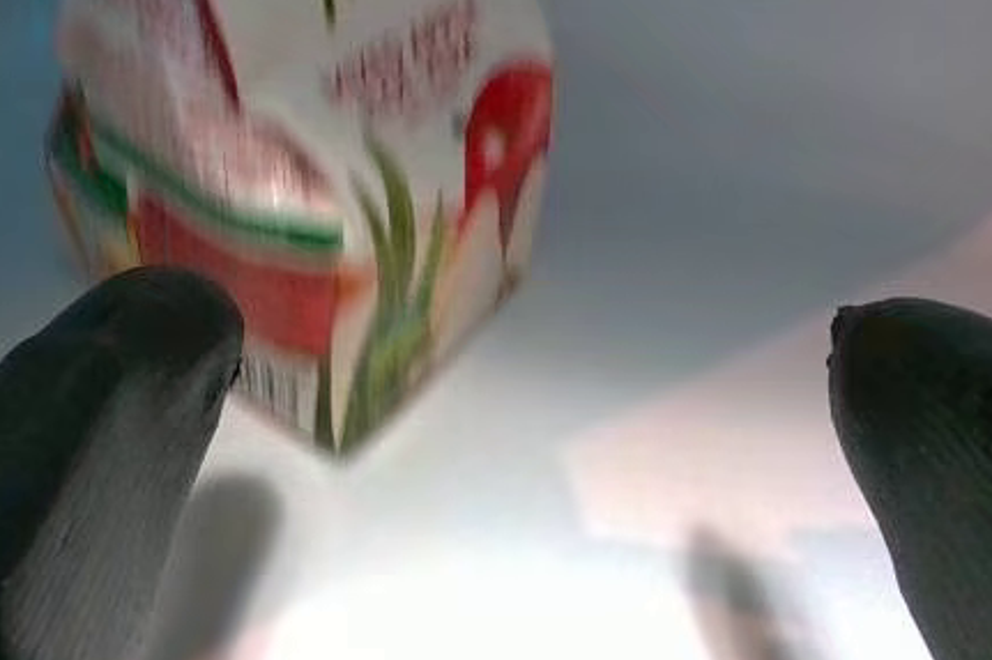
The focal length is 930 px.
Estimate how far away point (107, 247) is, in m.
0.144
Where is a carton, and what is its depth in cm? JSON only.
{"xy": [307, 155], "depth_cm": 12.3}
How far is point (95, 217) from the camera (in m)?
0.142
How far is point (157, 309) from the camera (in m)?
0.084
